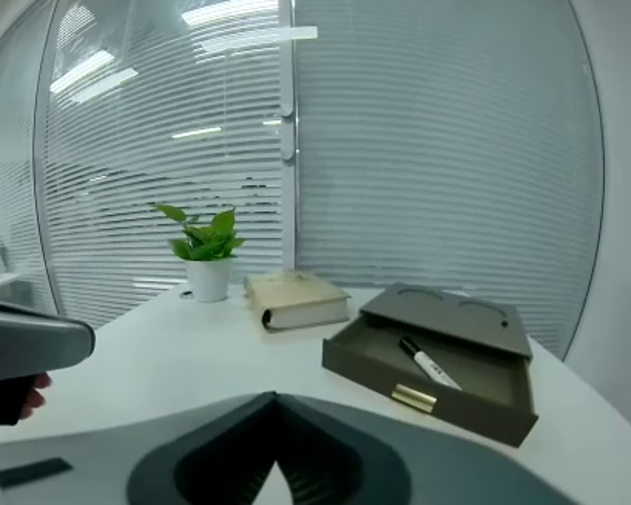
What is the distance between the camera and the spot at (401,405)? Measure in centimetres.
20.7 cm, roughly.
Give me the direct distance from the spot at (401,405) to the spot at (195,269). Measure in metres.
Estimated: 0.430 m.
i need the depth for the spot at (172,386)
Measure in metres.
That's 0.210 m.
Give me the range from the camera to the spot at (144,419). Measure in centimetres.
Somewhere near 15.7 cm.
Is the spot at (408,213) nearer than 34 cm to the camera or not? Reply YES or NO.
NO
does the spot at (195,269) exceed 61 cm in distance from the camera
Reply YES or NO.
NO
